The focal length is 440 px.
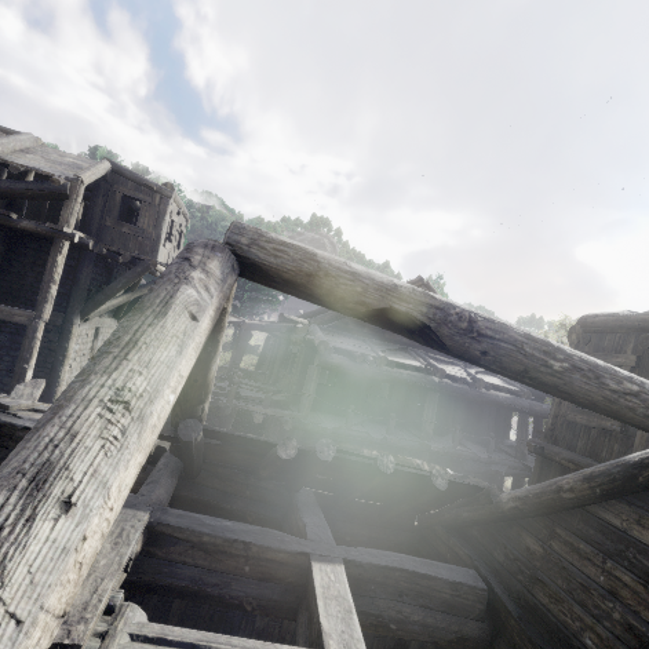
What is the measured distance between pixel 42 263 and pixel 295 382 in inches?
386

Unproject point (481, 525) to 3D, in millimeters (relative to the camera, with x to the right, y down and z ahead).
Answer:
(2385, 3039, 6585)

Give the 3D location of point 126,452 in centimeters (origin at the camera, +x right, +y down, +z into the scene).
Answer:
(-81, 53, 186)

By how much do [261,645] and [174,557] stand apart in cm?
195

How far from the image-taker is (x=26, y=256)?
15.9 meters

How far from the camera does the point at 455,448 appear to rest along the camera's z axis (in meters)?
15.9

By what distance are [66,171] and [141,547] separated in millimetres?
13422

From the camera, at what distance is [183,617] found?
7643mm

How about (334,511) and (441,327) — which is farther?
(334,511)

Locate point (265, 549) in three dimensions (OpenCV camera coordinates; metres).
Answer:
(-0.67, 2.60, 5.19)

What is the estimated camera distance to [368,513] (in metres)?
7.90

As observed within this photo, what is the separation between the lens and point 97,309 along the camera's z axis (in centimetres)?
1648

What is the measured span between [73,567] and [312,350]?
50.7 ft

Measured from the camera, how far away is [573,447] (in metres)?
8.47

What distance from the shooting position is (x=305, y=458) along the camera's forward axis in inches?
250

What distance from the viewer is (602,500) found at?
185 inches

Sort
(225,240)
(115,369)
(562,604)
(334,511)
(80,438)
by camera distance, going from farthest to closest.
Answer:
(334,511)
(562,604)
(225,240)
(115,369)
(80,438)

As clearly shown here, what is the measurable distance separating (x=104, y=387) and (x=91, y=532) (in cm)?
60

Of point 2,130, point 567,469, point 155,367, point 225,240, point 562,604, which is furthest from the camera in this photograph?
point 2,130

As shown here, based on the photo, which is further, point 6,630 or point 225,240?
point 225,240

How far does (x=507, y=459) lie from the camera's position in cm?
1635

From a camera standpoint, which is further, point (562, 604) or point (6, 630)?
point (562, 604)

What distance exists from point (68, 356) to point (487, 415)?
16544 millimetres
